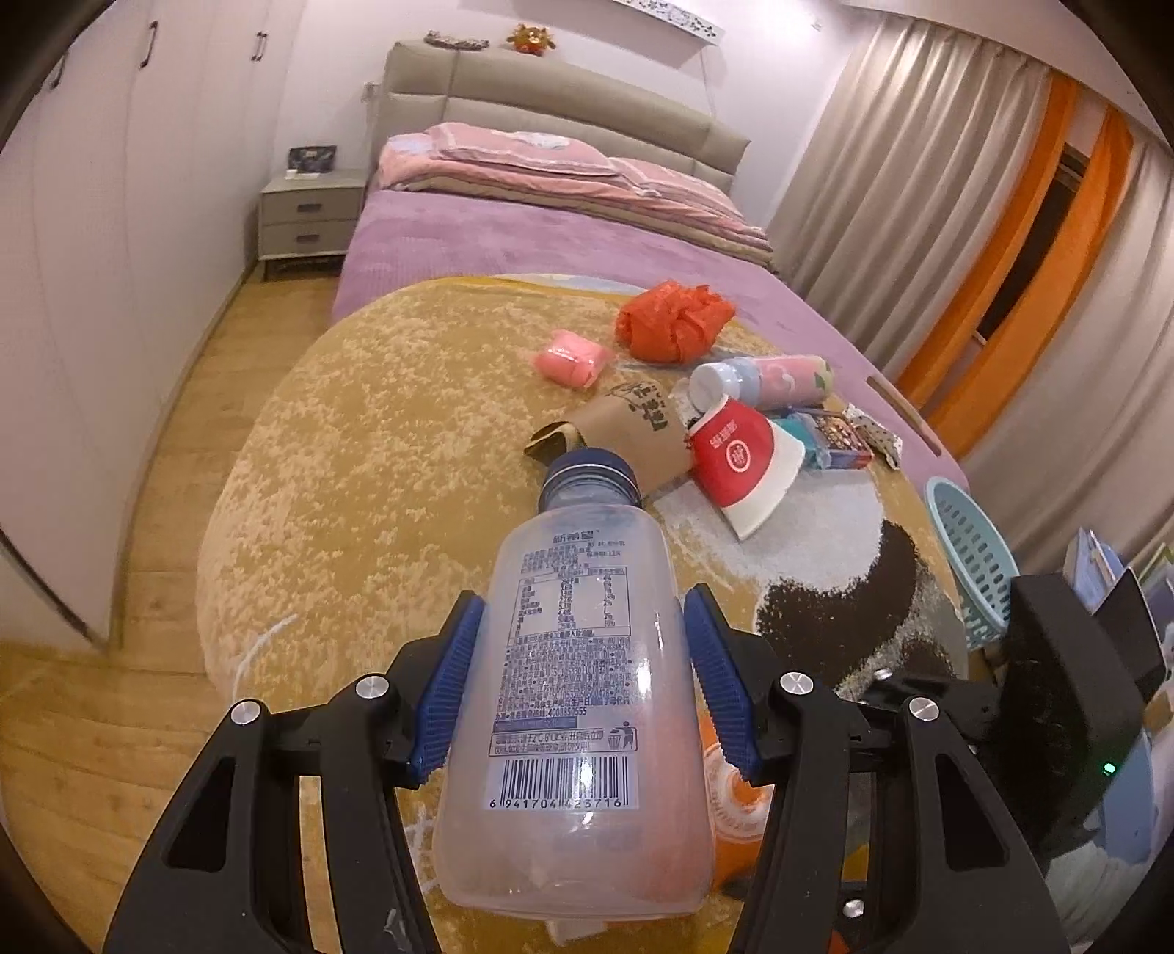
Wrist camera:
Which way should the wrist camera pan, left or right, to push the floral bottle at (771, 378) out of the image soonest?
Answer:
left
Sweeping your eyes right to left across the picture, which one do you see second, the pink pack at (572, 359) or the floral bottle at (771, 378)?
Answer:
the pink pack
